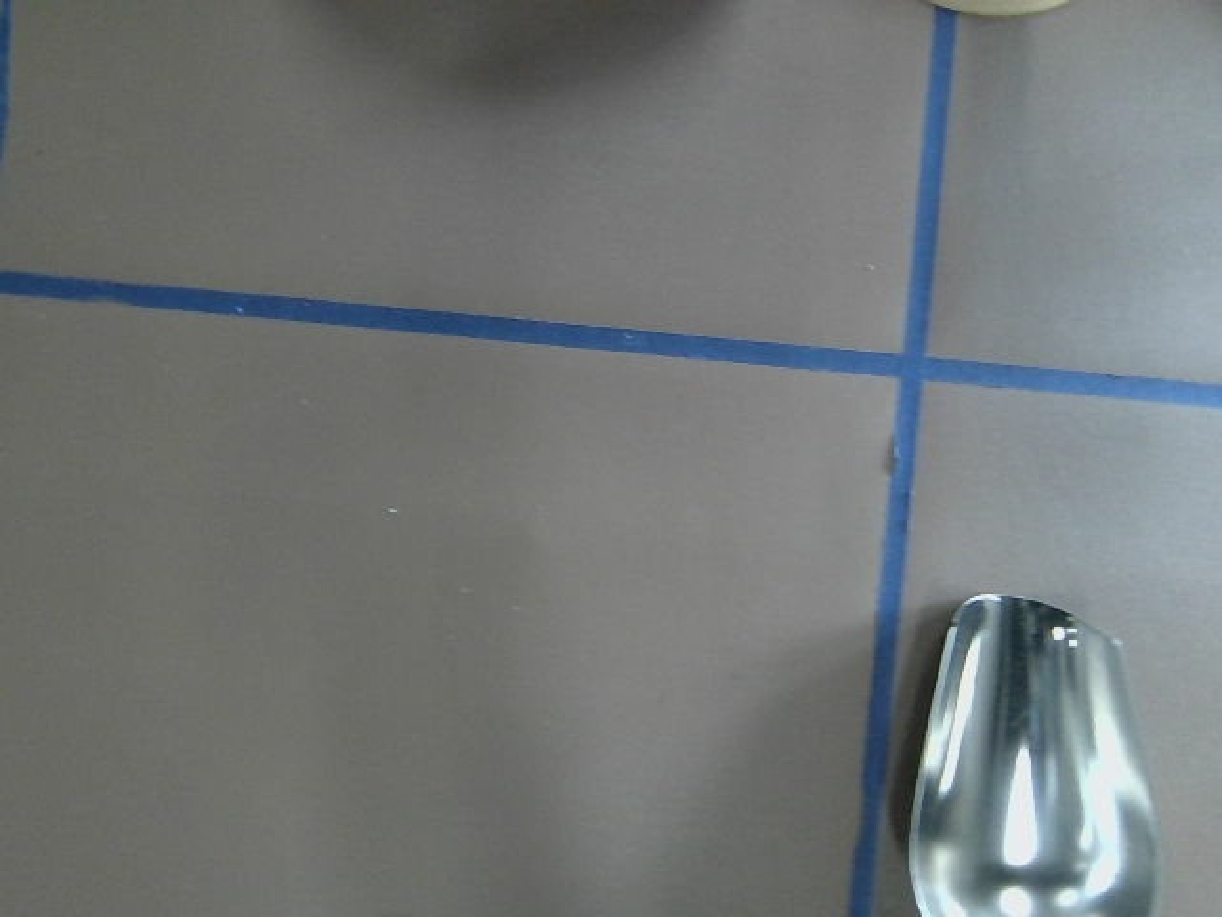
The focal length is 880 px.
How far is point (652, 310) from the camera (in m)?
0.376
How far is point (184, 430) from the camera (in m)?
0.369
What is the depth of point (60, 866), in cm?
36.2
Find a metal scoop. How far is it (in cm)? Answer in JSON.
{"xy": [1033, 810], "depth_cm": 35.3}
